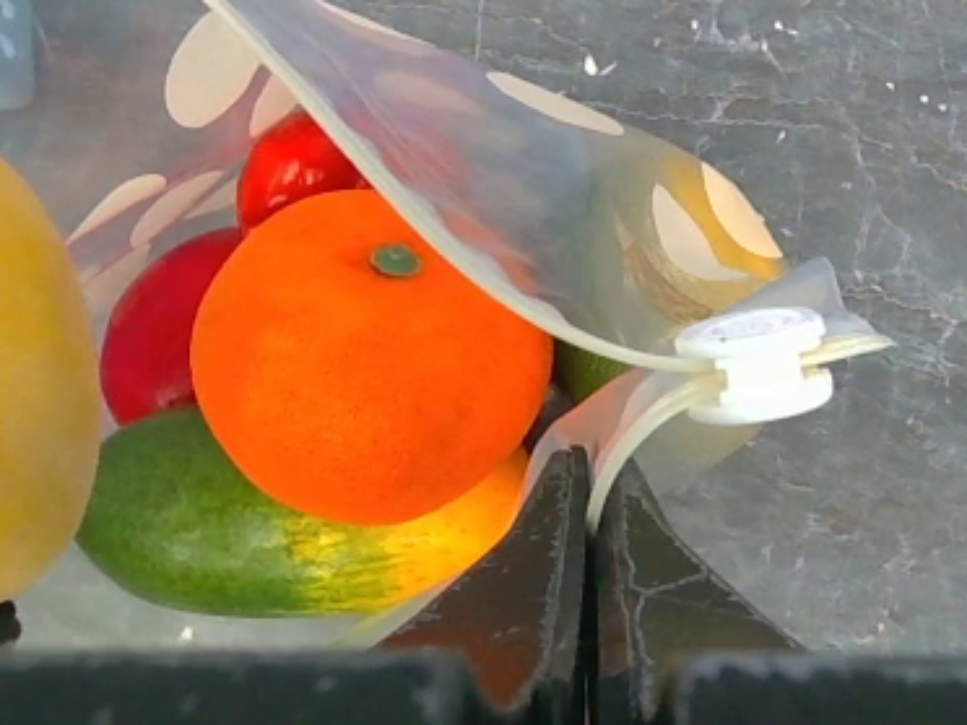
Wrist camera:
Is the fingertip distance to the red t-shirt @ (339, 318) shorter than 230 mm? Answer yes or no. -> This image doesn't seem to have a red t-shirt in it.
What's the lateral misalignment of the orange fruit @ (360, 359) relative to the jaws? -> 47 mm left
Locate a green-yellow fruit and estimate the distance from the camera (mm). -> (204, 531), 236 mm
